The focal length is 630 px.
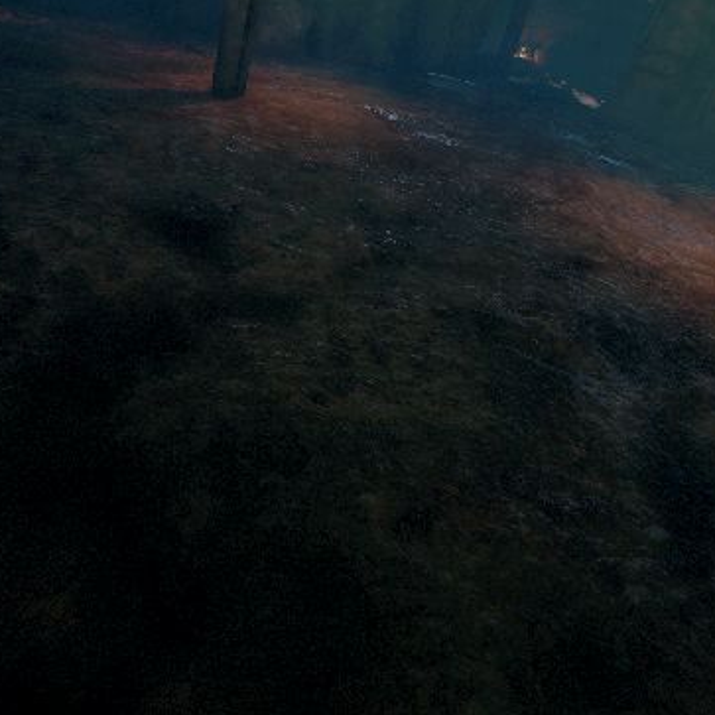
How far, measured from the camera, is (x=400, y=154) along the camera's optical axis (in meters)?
8.36

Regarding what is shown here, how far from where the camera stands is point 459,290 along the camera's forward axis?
5.07 m

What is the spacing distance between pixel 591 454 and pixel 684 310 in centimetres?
327

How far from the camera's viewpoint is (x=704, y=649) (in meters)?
2.82

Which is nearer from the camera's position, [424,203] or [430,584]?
[430,584]

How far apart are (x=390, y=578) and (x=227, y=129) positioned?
6130 millimetres

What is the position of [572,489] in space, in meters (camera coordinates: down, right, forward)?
(0.68, 1.14, 3.45)

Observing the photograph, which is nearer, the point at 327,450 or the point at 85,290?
the point at 327,450

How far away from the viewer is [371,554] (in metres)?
2.75

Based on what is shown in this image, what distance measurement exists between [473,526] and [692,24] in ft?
52.0

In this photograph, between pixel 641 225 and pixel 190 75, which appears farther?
pixel 190 75

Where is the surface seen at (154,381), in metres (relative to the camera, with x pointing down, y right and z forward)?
(0.11, -1.05, 3.32)

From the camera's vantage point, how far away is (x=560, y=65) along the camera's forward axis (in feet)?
79.5

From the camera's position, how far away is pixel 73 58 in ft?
28.6

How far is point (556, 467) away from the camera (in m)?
3.57

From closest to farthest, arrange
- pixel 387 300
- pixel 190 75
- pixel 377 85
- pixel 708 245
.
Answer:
pixel 387 300
pixel 708 245
pixel 190 75
pixel 377 85

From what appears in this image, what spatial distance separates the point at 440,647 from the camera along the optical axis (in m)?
2.51

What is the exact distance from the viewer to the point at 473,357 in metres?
4.31

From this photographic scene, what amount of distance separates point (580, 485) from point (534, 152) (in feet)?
28.0

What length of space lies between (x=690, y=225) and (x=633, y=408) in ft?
19.3

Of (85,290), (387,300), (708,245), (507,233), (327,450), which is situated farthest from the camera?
(708,245)

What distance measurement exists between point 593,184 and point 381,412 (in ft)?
24.2

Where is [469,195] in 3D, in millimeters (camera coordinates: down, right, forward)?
(-2023, 1400, 7609)
